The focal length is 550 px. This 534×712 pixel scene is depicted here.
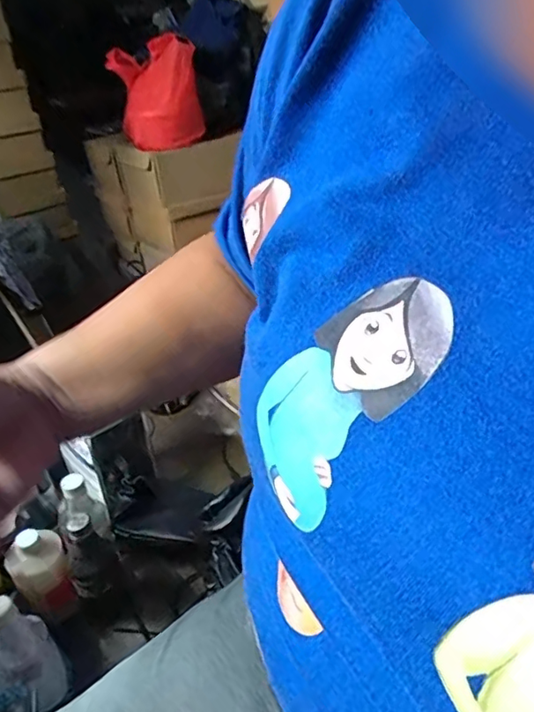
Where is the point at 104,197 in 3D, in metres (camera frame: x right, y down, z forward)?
(-0.368, -0.358, 1.238)

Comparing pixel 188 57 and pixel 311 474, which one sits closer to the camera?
pixel 311 474

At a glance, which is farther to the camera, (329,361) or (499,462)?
(329,361)

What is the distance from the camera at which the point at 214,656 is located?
302 mm

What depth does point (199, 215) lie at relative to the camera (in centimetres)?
111.5

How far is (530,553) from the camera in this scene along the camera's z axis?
0.120 metres

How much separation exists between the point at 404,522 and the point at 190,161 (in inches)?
40.76

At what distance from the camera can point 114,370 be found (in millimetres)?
369

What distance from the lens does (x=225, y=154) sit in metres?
1.118

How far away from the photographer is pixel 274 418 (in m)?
0.191

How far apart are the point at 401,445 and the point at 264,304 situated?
0.285ft

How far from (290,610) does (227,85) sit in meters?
1.077

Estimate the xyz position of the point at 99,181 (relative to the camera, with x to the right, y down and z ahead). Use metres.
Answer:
(-0.377, -0.390, 1.227)

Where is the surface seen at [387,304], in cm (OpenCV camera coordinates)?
(3.9, -1.7, 17.7)

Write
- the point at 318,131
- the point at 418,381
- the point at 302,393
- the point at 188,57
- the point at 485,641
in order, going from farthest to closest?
1. the point at 188,57
2. the point at 318,131
3. the point at 302,393
4. the point at 418,381
5. the point at 485,641

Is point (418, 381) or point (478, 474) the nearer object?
point (478, 474)

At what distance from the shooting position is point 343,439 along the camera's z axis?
0.164 metres

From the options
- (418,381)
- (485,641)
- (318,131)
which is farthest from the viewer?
(318,131)

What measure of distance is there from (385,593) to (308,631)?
0.217ft

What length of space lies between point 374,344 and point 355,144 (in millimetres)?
77

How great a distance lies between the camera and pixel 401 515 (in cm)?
14.4

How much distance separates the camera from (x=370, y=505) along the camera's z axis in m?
0.151

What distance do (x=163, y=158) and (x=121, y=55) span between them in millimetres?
198
